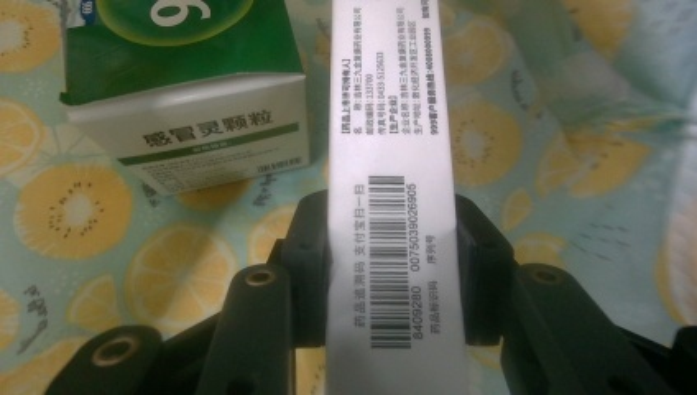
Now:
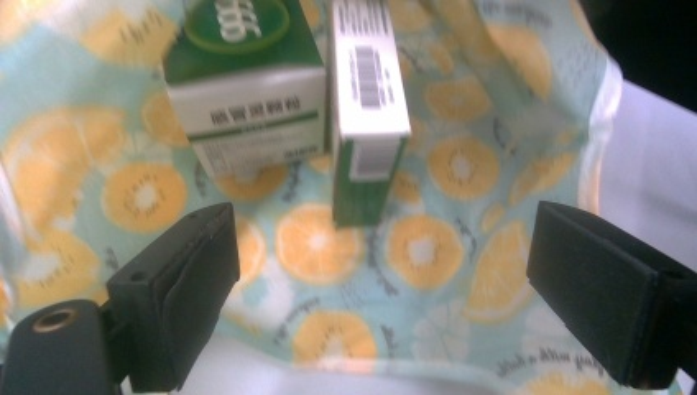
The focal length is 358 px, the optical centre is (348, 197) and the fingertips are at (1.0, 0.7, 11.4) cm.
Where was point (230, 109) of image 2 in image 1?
[172, 131]
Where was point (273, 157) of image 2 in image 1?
[243, 172]
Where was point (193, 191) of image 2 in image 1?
[140, 201]
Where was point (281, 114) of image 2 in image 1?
[247, 130]
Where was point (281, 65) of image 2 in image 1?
[242, 74]
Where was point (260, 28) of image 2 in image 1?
[209, 4]
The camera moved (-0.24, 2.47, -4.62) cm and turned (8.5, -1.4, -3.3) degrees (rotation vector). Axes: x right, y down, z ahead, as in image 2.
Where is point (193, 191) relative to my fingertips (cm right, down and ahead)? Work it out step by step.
Match in image 1: (140, 201)
Lens distortion: small
Corrected for the turn = (140, 201) rotated by (-8.5, 1.4, 3.3) degrees = (148, 242)
Shift in y = 242 − 191 = 51 px
Pixels from centre = 242 − 197 = 45 px
Depth = (focal length × move down − pixels from centre × move ahead) / shift = (358 × 2.47 − 45 × (-4.62)) / 51 = (884.26 − (-207.9)) / 51 = 1092.16 / 51 = 21.4 cm
Right of the camera = (x − centre x) × depth / focal length = (193 − 348) × 21.4 / 358 = -9.3 cm
Down from the camera = (y − centre y) × depth / focal length = (191 − 197) × 21.4 / 358 = -0.4 cm
Offset = (right, down, depth) − fingertips = (-9.3, -0.4, 21.4) − (1.0, 0.7, 11.4) = (-10.3, -1.1, 10.0) cm
If I closed now, would that point be between the fingertips? no
